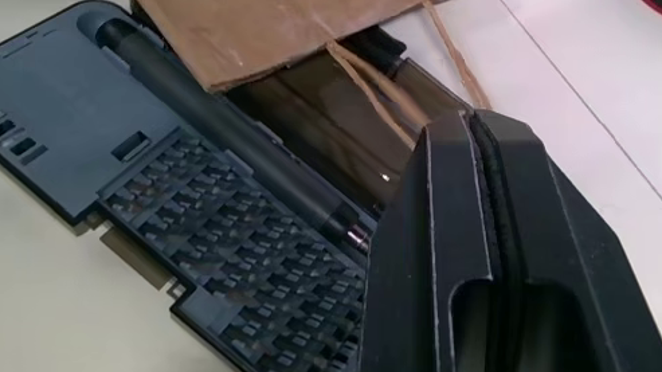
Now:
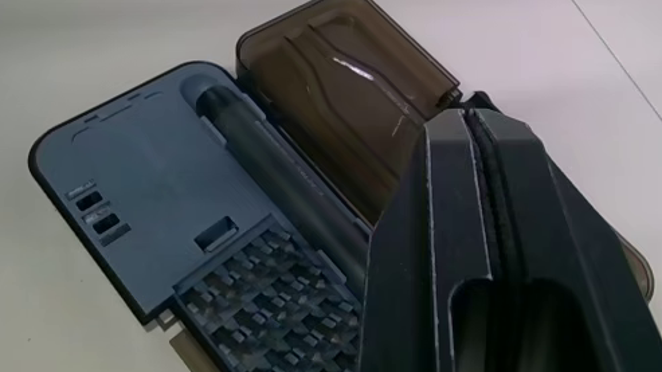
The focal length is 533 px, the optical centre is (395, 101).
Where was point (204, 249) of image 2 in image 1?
[121, 159]
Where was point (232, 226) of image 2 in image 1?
[145, 138]
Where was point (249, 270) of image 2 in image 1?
[165, 172]
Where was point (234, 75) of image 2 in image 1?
[129, 11]
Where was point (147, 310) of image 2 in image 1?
[74, 214]
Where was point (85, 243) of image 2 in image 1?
[5, 165]
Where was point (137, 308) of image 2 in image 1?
[65, 213]
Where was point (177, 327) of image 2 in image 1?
[106, 225]
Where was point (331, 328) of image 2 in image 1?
[243, 211]
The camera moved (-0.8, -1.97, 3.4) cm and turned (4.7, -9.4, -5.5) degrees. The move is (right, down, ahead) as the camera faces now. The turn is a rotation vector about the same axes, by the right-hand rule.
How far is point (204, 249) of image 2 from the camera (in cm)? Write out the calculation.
In image 1: (121, 159)
Lens distortion: small
Corrected for the turn = (121, 159) rotated by (-4.7, 9.4, 5.5) degrees = (216, 177)
Disparity in y = 177 - 249 = -72 px
Pixels from centre = 177 - 101 = 76 px
Depth = (focal length * move down - pixels from centre * move ahead) / disparity = (533 * (-1.97) - 76 * 3.4) / (-72) = (-1050.01 - 258.4) / (-72) = -1308.41 / (-72) = 18.2 cm
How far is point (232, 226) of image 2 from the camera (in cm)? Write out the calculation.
In image 1: (145, 138)
Lens distortion: small
Corrected for the turn = (145, 138) rotated by (-4.7, 9.4, 5.5) degrees = (239, 160)
Disparity in y = 160 - 226 = -66 px
Pixels from centre = 160 - 101 = 59 px
Depth = (focal length * move down - pixels from centre * move ahead) / disparity = (533 * (-1.97) - 59 * 3.4) / (-66) = (-1050.01 - 200.6) / (-66) = -1250.61 / (-66) = 18.9 cm
